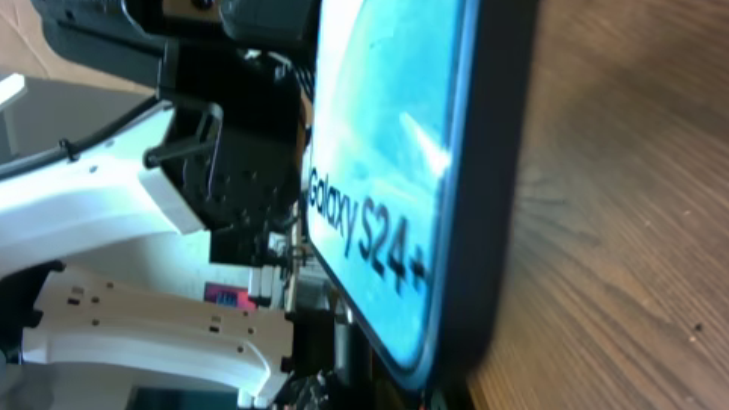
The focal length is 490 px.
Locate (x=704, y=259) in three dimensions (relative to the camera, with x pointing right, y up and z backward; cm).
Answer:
(15.6, -2.5, -22.3)

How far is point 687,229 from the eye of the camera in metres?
0.23

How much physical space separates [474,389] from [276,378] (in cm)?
17.2

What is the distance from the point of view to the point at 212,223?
0.27 metres

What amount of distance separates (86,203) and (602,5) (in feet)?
1.12

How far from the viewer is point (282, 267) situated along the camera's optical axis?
262.0 centimetres

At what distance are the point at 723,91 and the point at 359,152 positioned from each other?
23.3cm

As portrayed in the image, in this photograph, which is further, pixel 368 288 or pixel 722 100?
pixel 722 100

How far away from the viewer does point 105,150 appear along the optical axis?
26.6 centimetres

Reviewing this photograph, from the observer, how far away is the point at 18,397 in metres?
3.71

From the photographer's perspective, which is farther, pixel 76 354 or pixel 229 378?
pixel 229 378

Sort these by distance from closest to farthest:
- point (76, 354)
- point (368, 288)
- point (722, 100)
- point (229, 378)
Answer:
point (368, 288) < point (722, 100) < point (76, 354) < point (229, 378)

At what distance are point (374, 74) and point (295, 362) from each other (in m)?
0.39

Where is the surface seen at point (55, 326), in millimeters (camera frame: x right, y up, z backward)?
(-226, -88, -352)

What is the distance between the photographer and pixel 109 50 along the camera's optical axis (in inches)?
8.46

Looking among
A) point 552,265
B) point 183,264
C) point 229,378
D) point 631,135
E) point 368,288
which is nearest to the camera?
point 368,288

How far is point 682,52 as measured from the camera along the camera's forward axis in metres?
0.26

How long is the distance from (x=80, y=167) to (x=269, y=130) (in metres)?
0.12

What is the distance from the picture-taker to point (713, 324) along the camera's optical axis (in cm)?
21.3

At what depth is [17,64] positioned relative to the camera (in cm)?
78.5

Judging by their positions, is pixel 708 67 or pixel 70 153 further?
pixel 70 153

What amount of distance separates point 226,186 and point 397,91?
19.9 centimetres

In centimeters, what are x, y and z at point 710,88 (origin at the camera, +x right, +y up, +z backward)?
(16.5, 5.6, -23.5)
